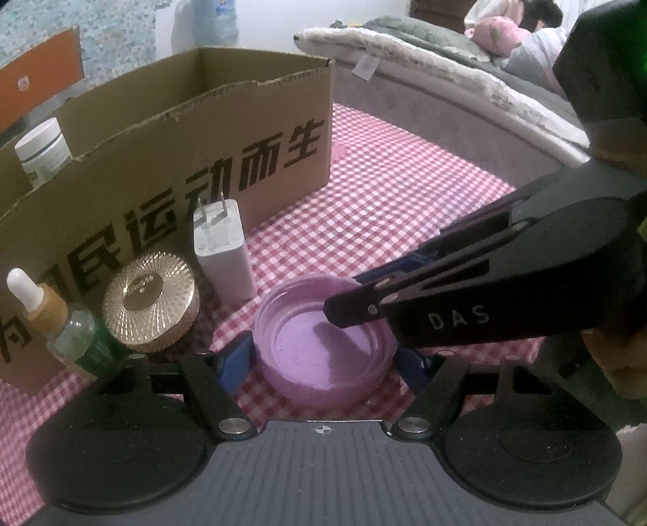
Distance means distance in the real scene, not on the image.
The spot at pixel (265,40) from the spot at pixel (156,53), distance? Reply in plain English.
Around 28.2 inches, point to point.

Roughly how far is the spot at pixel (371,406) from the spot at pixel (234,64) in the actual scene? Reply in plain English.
roughly 12.1 inches

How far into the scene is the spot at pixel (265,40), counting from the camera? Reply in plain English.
60.7 inches from the camera.

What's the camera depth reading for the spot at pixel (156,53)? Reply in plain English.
46.6 inches from the camera.

